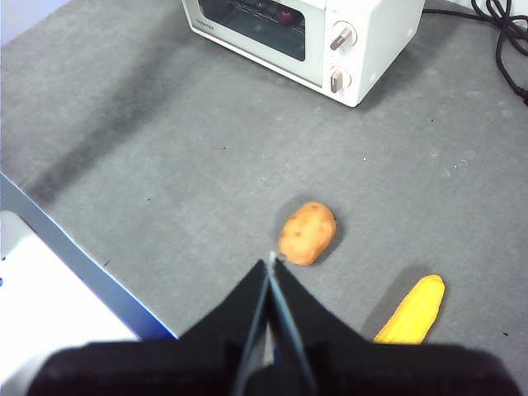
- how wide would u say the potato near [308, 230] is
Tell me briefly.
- Probably around 5.8 cm.
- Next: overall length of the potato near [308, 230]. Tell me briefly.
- Best guess, 8.5 cm.
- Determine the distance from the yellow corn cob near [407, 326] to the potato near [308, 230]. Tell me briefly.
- Just about 15.6 cm.
